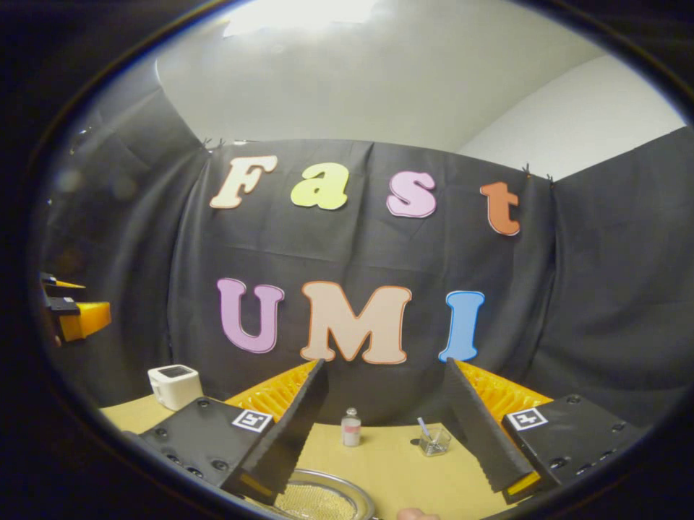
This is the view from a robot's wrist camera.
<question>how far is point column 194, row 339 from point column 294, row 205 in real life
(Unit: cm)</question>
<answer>74</answer>
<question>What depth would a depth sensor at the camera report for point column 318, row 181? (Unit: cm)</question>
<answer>88</answer>
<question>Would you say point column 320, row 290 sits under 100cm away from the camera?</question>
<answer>yes</answer>
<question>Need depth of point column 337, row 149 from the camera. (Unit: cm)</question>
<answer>92</answer>
